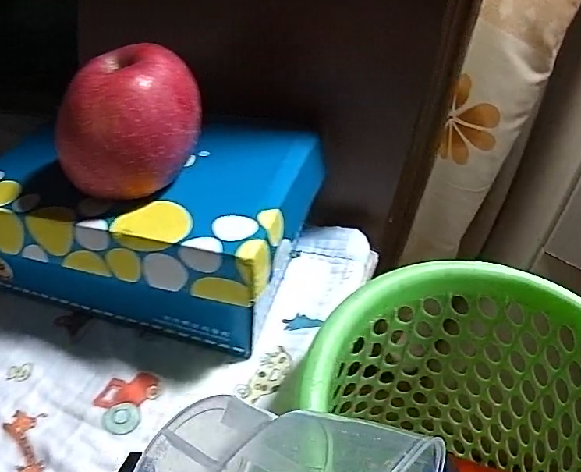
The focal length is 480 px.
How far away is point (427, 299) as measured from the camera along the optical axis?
30.7 cm

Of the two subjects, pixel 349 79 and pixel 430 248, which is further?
pixel 430 248

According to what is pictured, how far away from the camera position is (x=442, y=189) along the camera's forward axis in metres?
0.69

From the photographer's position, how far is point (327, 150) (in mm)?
365

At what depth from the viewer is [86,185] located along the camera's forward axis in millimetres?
246

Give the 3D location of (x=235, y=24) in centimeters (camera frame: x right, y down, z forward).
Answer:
(-4.0, -15.9, 33.3)

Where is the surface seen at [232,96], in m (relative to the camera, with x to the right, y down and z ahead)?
(-0.045, -0.111, 0.366)

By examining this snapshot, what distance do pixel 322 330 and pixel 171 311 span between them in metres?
0.10

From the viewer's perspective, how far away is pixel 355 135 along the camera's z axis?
1.156ft

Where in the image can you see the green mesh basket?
(504,283)

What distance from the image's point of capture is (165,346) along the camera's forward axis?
0.29 meters

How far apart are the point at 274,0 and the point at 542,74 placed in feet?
1.35

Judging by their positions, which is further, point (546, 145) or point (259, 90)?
point (546, 145)

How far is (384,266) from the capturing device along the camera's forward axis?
42.1 centimetres

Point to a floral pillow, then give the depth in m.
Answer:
(504, 65), 0.552 m

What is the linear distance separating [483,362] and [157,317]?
0.807ft

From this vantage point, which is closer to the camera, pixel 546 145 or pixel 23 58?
pixel 23 58

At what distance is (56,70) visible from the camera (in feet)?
1.83

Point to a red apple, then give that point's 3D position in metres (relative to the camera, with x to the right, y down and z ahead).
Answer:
(129,118), at (-0.080, -0.062, 0.230)

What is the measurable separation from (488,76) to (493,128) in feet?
0.24
